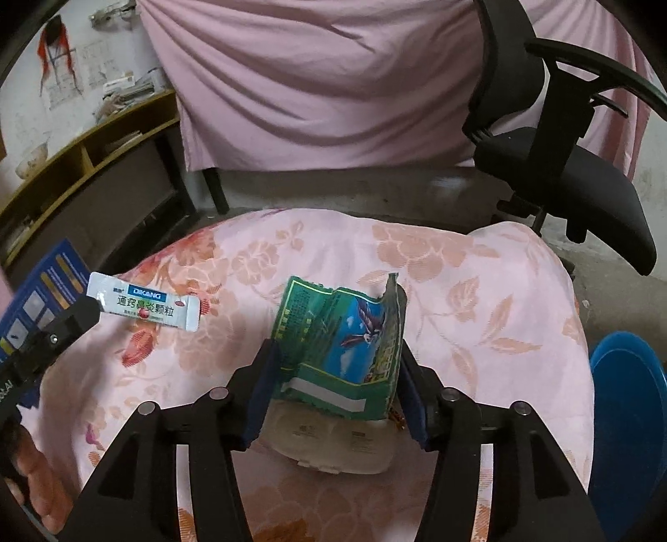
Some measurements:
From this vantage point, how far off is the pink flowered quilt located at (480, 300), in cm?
approximately 11.8 cm
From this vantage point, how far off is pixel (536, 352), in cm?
approximately 9.2 cm
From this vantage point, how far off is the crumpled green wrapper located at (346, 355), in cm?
approximately 11.3 cm
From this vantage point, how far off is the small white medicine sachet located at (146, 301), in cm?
approximately 13.1 cm
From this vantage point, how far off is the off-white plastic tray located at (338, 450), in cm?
approximately 9.3 cm
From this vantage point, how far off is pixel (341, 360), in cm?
approximately 11.2 cm
